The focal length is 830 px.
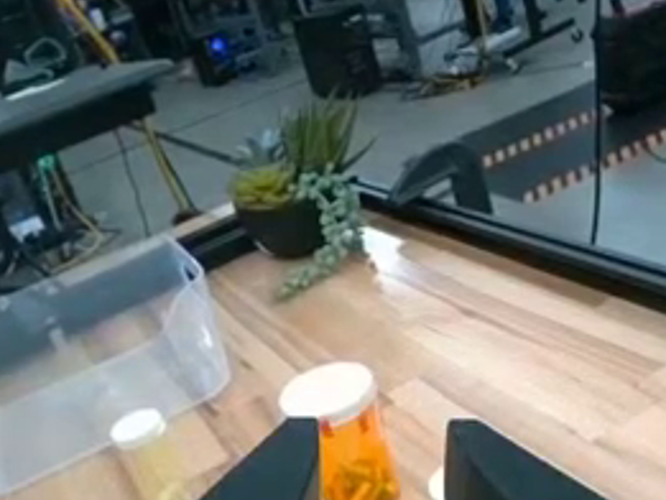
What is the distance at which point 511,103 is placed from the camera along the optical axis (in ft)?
13.35

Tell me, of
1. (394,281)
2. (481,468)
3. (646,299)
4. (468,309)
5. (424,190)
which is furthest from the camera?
(424,190)

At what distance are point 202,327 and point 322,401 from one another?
0.19 meters

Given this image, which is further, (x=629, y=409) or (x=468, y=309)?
(x=468, y=309)

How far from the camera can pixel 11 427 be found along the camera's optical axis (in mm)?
501

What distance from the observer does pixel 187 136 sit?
4.37 meters

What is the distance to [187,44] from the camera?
4.69 metres

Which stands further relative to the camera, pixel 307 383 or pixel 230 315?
pixel 230 315

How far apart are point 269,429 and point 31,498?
155mm

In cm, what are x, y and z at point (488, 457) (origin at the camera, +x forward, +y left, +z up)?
(9.0, -1.7, -2.3)

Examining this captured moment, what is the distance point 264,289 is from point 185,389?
0.584ft

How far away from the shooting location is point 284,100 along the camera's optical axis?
14.897 feet

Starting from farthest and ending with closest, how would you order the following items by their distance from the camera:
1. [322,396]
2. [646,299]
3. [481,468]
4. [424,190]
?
[424,190]
[646,299]
[322,396]
[481,468]

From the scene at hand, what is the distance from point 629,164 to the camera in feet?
10.18

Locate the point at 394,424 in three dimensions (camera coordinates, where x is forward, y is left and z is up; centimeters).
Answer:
(46.6, -3.5, -10.0)

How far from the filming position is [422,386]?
1.622 feet

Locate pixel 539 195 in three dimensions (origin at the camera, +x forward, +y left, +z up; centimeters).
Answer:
(291.5, -71.8, 18.5)

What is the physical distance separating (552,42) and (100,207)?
295.8 centimetres

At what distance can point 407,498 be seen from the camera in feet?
1.32

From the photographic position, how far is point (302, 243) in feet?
2.37

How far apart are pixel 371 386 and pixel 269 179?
14.83 inches

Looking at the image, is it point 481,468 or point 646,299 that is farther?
point 646,299

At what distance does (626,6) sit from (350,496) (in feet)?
11.61
